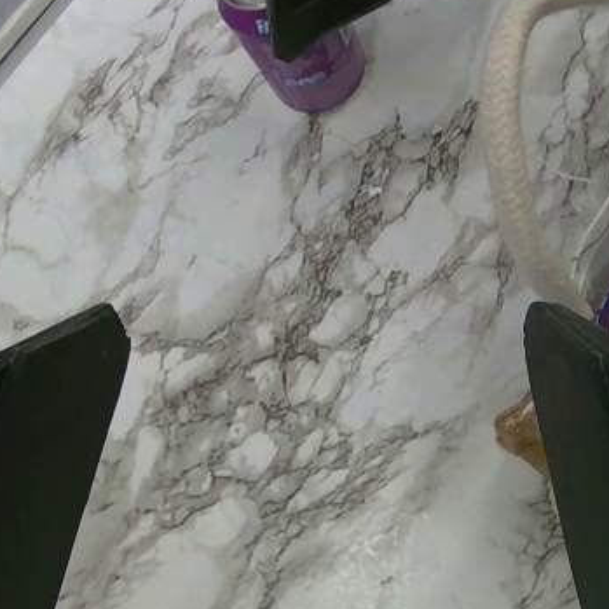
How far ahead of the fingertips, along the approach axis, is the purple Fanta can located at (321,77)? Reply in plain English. Around 25.5 centimeters to go.
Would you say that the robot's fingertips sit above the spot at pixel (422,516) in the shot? Yes.
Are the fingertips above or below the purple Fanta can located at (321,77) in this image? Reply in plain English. The fingertips appear below the purple Fanta can located at (321,77) in the image.
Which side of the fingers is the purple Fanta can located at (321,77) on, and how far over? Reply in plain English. It comes to 1.2 centimeters to the left.
